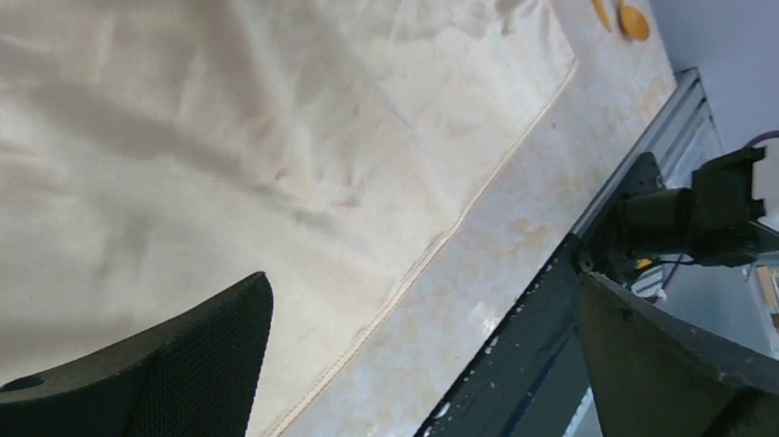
[request] How far is the cloth @ (203, 115) from my fingertips?
[reply] 17.3 cm
